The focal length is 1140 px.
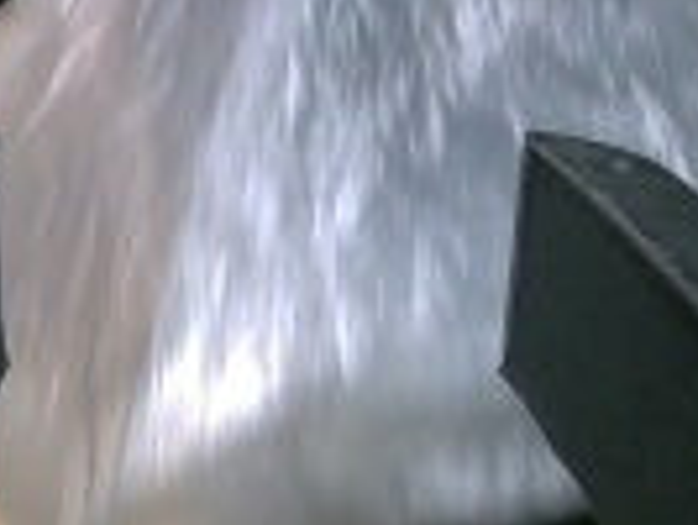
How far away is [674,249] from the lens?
3.41 inches

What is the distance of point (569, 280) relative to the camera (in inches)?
3.88

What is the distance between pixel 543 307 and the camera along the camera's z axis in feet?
0.343

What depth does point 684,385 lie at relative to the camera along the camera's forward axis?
82mm

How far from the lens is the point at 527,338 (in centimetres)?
11.0

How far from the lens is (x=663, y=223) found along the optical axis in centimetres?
9.1
